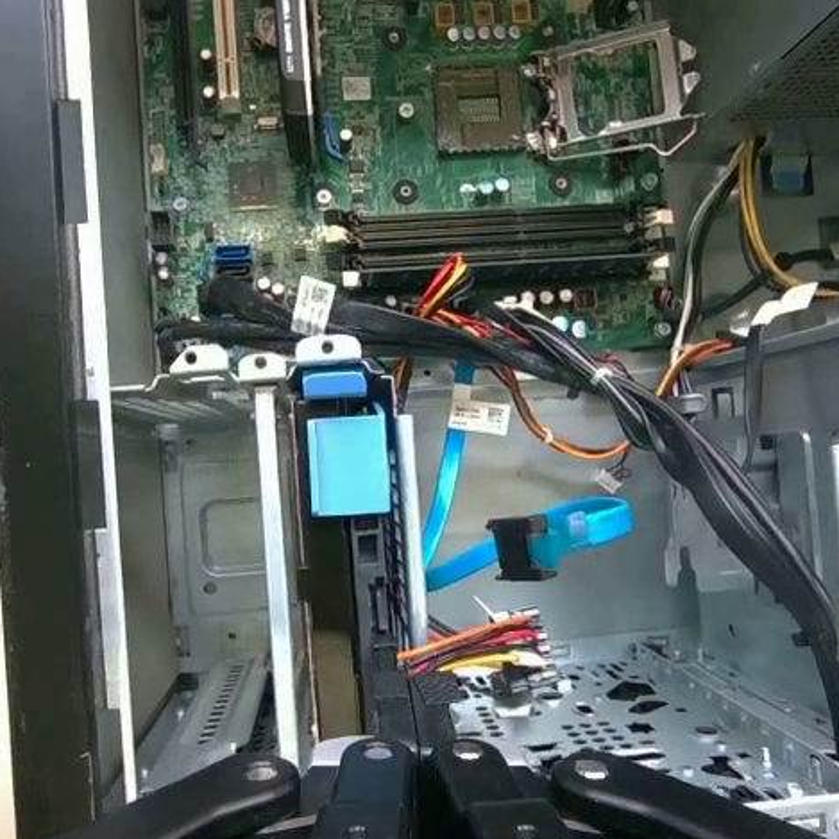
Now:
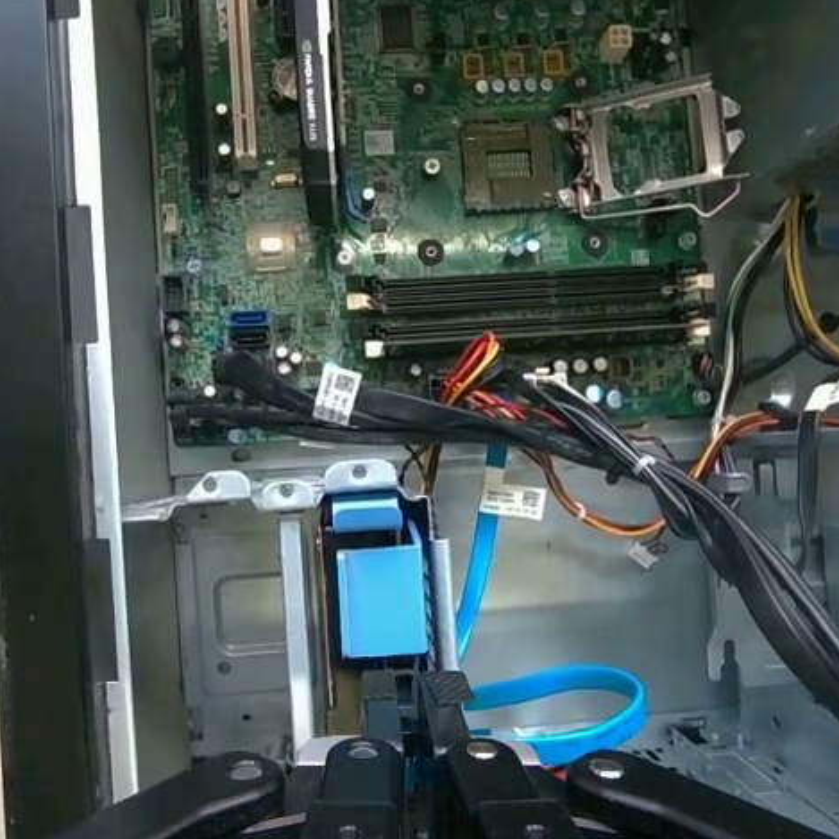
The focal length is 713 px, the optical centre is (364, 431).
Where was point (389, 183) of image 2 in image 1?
[365, 126]
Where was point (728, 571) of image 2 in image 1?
[679, 471]
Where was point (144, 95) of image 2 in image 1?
[131, 41]
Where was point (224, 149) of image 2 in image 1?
[208, 91]
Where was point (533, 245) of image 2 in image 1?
[503, 185]
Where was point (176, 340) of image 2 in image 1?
[163, 273]
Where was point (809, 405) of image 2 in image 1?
[755, 320]
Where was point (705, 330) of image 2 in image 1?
[664, 261]
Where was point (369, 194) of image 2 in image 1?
[346, 135]
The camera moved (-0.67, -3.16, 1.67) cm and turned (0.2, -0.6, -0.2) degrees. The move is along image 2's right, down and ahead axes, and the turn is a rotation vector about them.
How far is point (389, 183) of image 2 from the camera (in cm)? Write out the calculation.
In image 1: (365, 126)
Lens distortion: small
Without the rotation = (365, 126) rotated by (-0.2, 0.6, 0.2) degrees = (374, 129)
Parallax in y = 129 - 183 = -54 px
Pixels from centre = 129 - 431 = -302 px
Depth = (focal length * move down - pixels from centre * move ahead) / parallax = (713 * (-3.16) - (-302) * 1.67) / (-54) = (-2253.08 - (-504.34)) / (-54) = -1748.74 / (-54) = 32.4 cm
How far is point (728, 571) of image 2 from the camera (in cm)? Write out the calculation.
In image 1: (679, 471)
Lens distortion: small
Without the rotation = (679, 471) rotated by (-0.2, 0.6, 0.2) degrees = (688, 475)
Parallax in y = 475 - 571 = -96 px
Pixels from centre = 475 - 431 = 44 px
Depth = (focal length * move down - pixels from centre * move ahead) / parallax = (713 * (-3.16) - 44 * 1.67) / (-96) = (-2253.08 - 73.48) / (-96) = -2326.56 / (-96) = 24.2 cm
